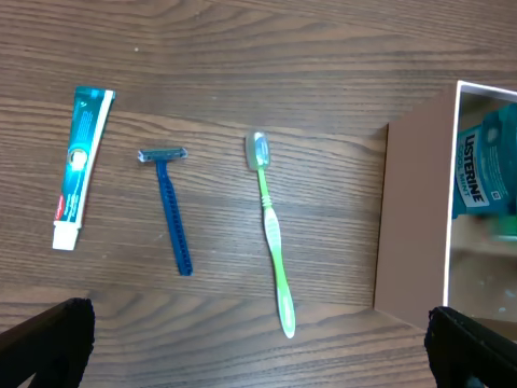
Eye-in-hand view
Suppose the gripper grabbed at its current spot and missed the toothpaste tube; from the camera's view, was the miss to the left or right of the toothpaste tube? right
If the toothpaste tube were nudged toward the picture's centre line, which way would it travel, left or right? right
